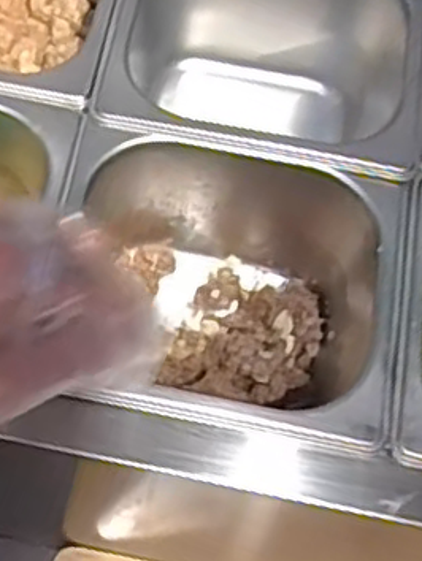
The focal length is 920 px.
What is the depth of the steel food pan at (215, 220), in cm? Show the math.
Edges: (66, 201), (399, 268)
Real size ≈ 18.5 cm
Apparent size = sqrt((399 - 66)^2 + (268 - 201)^2) = 340 px
Depth = focal length * real size / apparent size = 920 * 18.5 / 340 = 50.1 cm
